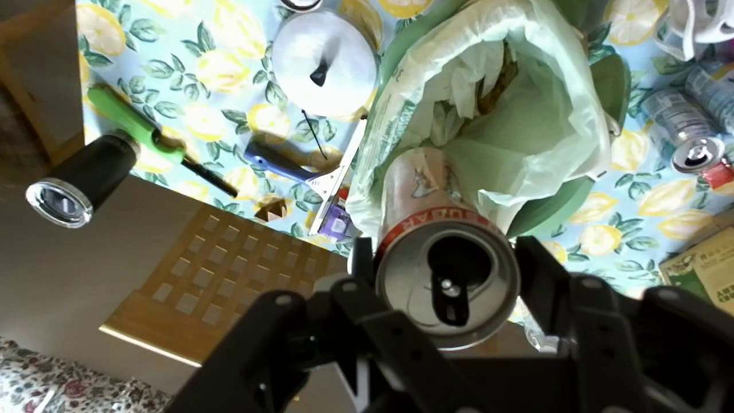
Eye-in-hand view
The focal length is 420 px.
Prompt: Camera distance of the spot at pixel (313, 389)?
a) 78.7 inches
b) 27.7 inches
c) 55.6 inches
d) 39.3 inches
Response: c

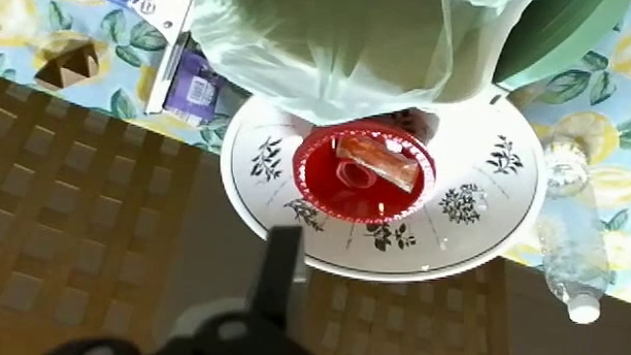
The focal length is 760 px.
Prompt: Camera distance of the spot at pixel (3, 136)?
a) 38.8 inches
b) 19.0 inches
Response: a

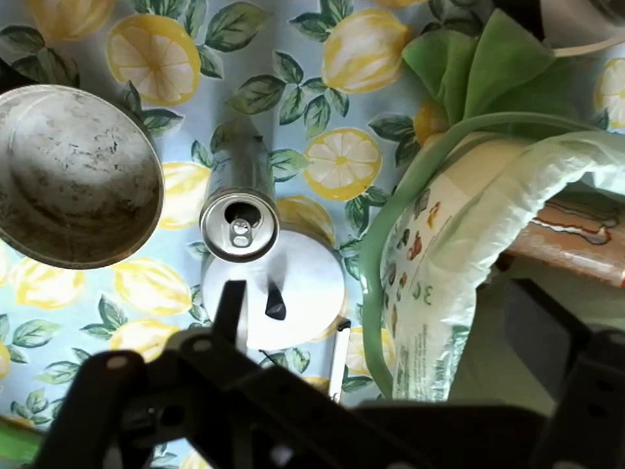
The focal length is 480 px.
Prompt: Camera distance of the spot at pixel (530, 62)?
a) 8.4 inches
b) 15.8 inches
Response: b

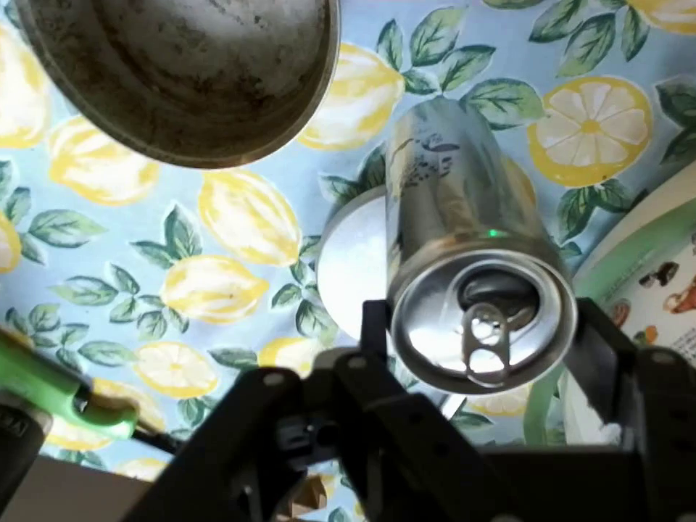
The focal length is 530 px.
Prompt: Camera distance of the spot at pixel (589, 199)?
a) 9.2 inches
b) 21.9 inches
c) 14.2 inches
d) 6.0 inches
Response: c

